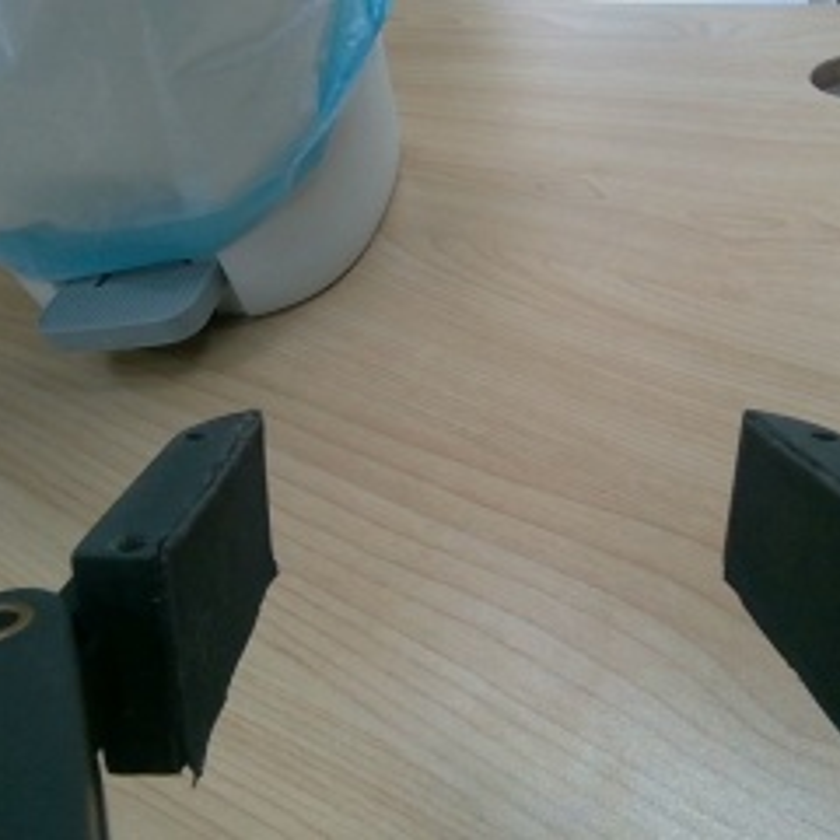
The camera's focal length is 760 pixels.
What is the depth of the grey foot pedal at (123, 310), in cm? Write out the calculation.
Actual size: about 6.7 cm
Endpoints: (39, 325), (219, 295)
Size in pixels = sqrt((219 - 39)^2 + (325 - 295)^2) = 182 px
Distance = focal length * actual size / size in pixels = 760 * 6.7 / 182 = 28.0 cm
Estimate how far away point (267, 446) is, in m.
0.256
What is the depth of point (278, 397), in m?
0.274
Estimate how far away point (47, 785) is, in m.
0.049
